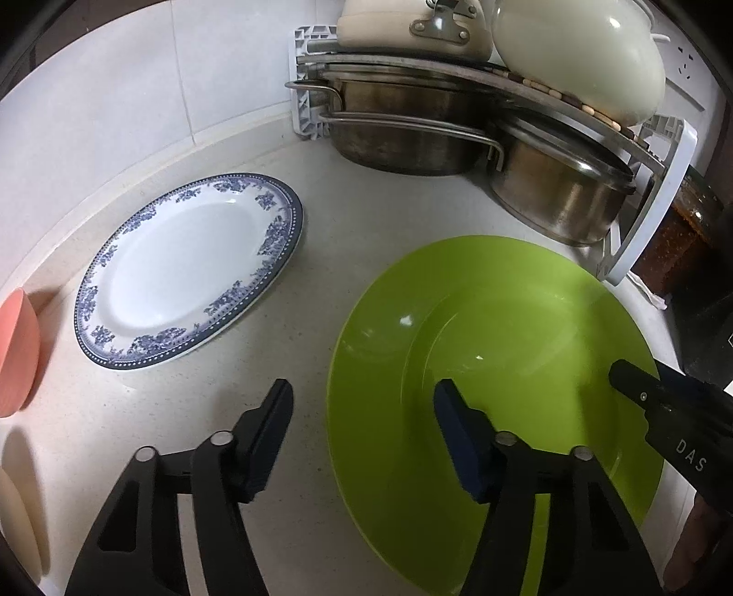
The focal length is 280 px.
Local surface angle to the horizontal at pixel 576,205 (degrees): 86
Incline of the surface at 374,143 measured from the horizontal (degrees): 80
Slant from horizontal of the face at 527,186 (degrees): 87
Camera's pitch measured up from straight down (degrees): 39
